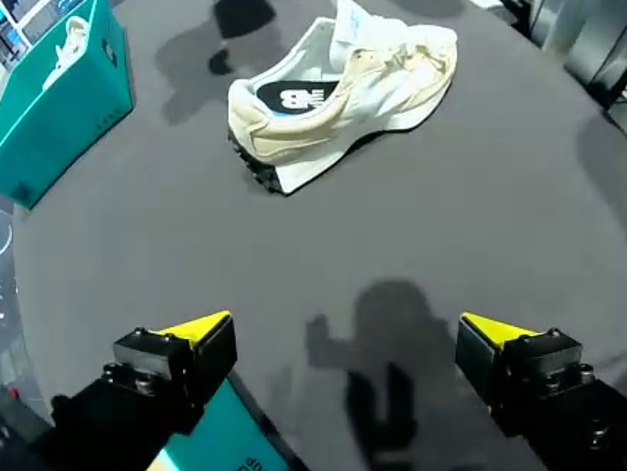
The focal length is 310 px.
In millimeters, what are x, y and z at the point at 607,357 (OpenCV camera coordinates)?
(313, 150, 206)

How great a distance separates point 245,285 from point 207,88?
285mm

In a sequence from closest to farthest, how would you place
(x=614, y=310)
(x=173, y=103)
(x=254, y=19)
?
(x=614, y=310) < (x=173, y=103) < (x=254, y=19)

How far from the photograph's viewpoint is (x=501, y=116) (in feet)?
1.014

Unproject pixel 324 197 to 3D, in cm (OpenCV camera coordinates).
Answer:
(1.1, -3.9, 31.5)

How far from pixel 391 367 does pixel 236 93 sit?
268mm

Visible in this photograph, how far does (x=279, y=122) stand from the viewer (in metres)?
0.243

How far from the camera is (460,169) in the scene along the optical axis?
0.981ft

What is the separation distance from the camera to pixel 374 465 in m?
0.230

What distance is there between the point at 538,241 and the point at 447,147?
0.145m

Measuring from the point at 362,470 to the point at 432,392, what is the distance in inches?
4.07

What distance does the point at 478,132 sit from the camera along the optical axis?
308 mm

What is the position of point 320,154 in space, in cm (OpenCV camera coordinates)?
(0.6, -7.9, 29.9)

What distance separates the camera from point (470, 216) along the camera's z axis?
283 mm

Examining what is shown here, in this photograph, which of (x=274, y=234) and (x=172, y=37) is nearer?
(x=274, y=234)

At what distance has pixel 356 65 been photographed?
0.231 m

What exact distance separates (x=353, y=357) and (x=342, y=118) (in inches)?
8.48

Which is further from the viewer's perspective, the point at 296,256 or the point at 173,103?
the point at 173,103

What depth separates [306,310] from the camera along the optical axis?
0.285 meters

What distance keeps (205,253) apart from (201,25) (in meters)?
0.437

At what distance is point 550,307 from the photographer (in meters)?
0.241

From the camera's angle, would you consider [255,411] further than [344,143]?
No

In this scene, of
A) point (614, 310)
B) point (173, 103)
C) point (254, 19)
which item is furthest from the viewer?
point (254, 19)
